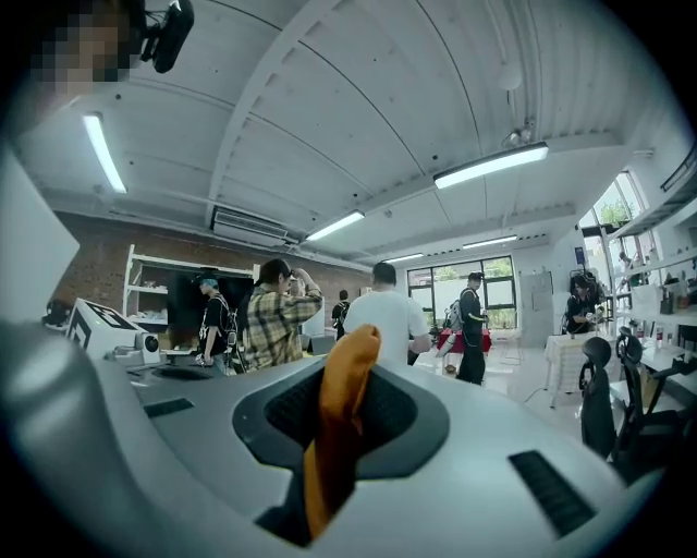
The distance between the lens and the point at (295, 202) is 2.43 metres.
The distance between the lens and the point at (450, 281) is 4.83 metres.
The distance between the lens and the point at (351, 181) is 2.00 metres.
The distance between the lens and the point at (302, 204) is 2.51 metres.
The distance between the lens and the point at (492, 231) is 2.67 metres.
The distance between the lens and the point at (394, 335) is 0.86 metres.
